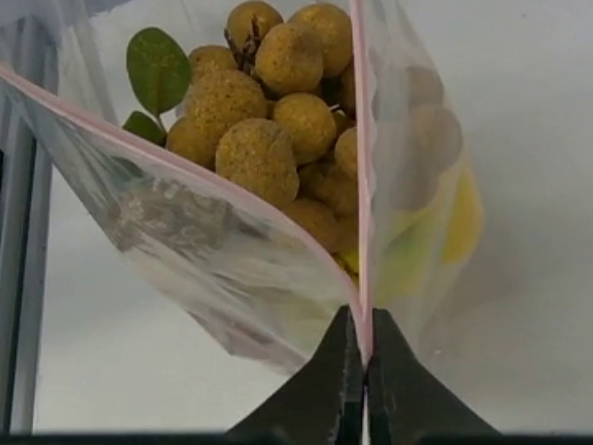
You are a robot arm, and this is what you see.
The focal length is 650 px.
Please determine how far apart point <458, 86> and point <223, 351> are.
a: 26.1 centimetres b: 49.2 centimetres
a: 26.1 centimetres
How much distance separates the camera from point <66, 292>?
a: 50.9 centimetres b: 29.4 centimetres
a: 50.9 centimetres
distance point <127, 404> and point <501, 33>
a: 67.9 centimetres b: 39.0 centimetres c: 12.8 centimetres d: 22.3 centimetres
b: 39.0 centimetres
